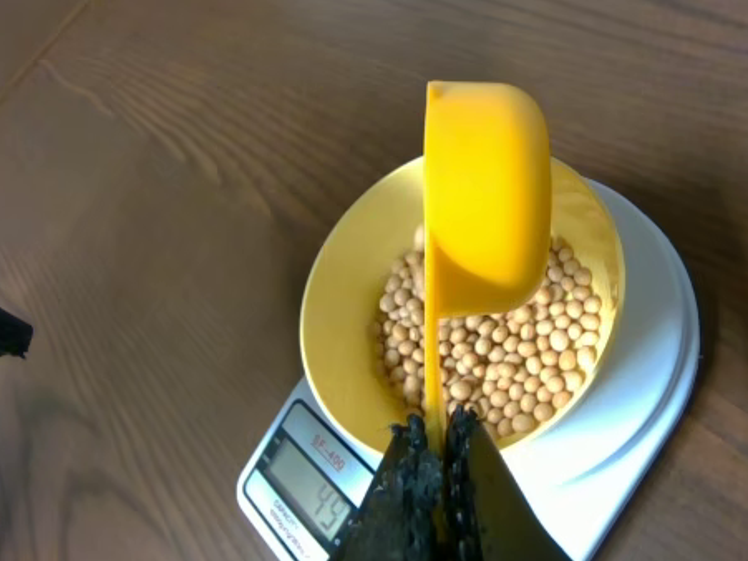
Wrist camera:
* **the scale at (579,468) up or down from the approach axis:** down
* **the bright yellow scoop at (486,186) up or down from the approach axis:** up
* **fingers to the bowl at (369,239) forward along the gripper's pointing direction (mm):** 139
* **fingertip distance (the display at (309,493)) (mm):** 174
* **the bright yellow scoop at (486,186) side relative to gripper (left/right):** right
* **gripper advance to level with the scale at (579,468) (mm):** 73
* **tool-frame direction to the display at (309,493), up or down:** down
